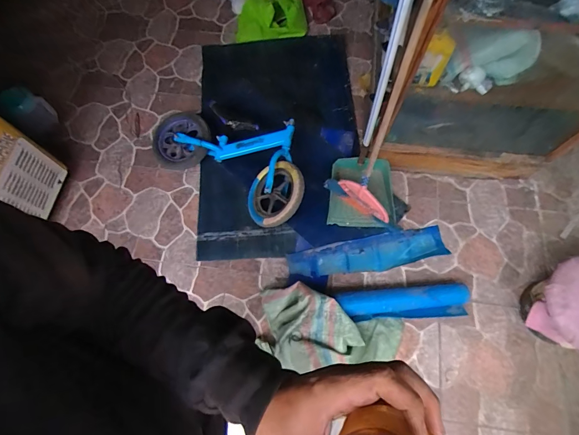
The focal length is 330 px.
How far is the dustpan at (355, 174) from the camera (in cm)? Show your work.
Edges: (355, 157), (355, 227)
Actual span: about 28.8 cm
Apparent span = 227 - 157 = 70 px
Distance = focal length * actual span / apparent span = 330 * 28.8 / 70 = 135.8 cm
